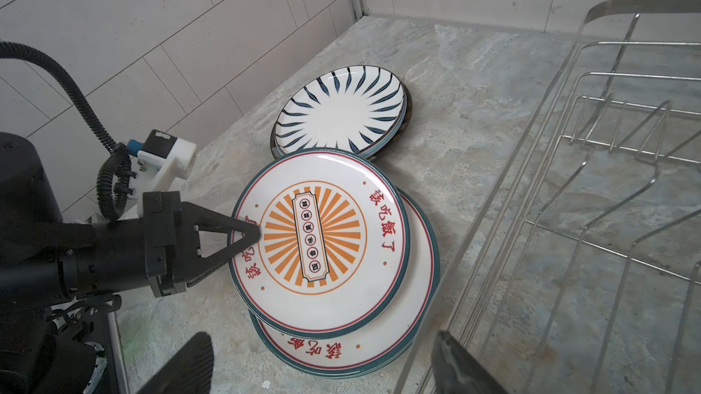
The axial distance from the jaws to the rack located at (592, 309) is 9.6 cm.
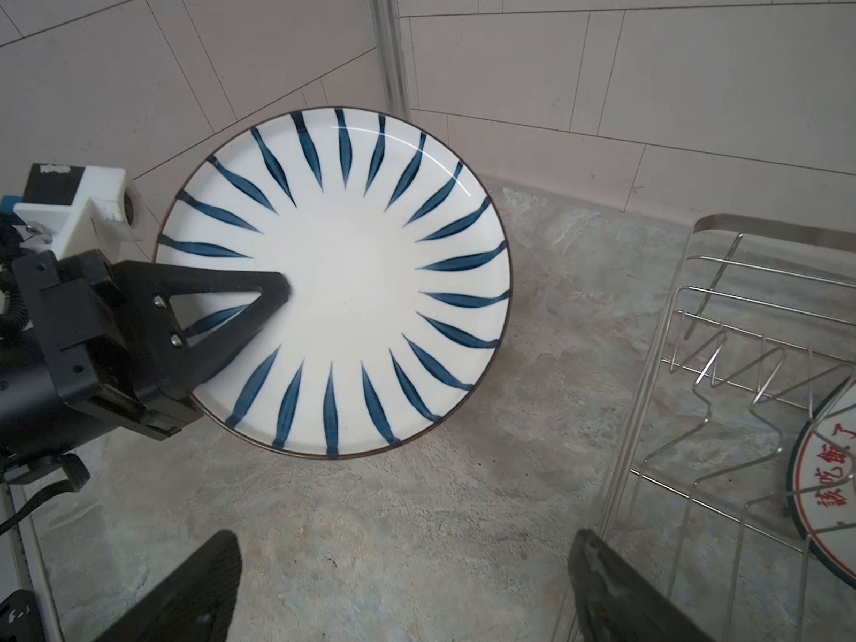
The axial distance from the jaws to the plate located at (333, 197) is 18.3 cm.
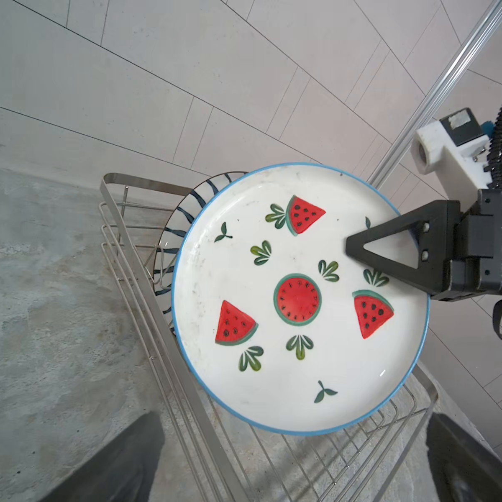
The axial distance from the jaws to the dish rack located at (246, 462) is 11.6 cm.
